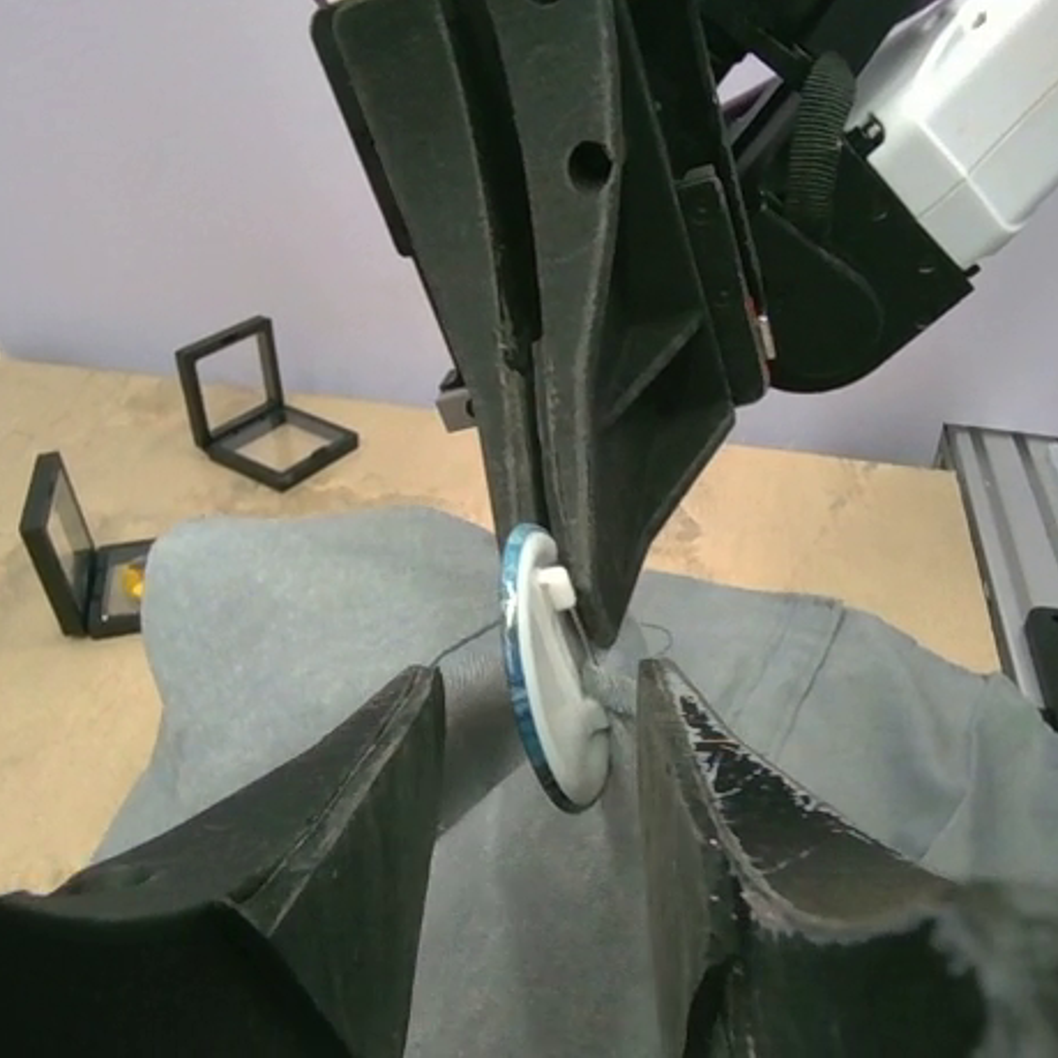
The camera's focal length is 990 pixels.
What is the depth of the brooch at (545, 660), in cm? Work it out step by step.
Actual span ≈ 4.1 cm
Edges: (510, 535), (588, 808)
Apparent span = √((588 - 510)² + (808 - 535)²) = 284 px
Depth = focal length × actual span / apparent span = 990 × 4.1 / 284 = 14.3 cm
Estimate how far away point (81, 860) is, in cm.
39.4
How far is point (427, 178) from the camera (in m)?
0.18
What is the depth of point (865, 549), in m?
0.59
